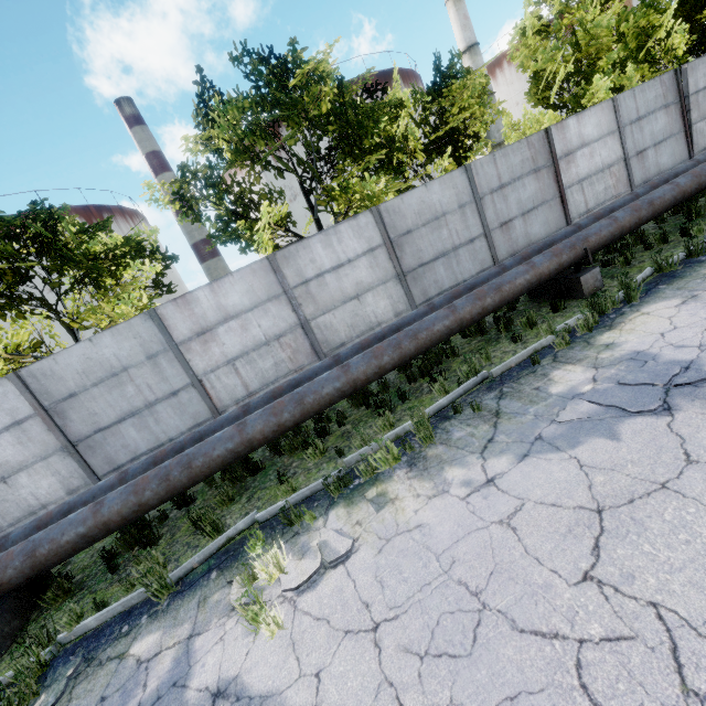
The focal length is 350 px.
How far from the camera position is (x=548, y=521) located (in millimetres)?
3400

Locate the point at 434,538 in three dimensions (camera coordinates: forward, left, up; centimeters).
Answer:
(378, -87, -199)

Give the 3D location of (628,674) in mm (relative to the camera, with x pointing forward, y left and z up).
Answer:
(2238, -1745, -2039)

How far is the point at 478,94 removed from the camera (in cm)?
1205

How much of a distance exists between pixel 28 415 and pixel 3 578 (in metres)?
3.51

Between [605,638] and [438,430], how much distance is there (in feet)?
10.6

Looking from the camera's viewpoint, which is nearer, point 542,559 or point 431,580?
point 542,559

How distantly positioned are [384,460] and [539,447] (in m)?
2.07

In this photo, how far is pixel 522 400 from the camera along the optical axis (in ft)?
17.4

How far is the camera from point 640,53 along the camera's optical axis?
47.4ft

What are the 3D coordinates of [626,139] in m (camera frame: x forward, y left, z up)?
(11.20, -8.66, 6.77)

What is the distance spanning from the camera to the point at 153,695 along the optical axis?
354 centimetres

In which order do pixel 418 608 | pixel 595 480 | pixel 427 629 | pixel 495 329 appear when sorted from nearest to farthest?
pixel 427 629, pixel 418 608, pixel 595 480, pixel 495 329

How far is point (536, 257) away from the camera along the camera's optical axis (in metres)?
7.35

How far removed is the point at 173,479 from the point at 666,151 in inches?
672

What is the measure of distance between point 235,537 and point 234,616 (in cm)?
138

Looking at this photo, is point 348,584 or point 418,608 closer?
point 418,608

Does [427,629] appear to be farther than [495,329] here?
No

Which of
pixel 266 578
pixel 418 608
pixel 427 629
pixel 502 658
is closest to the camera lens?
pixel 502 658

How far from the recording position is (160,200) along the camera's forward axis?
30.7 ft

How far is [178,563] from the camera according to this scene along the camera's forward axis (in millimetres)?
5383

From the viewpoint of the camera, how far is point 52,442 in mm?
7574

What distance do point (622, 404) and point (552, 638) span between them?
2918 millimetres
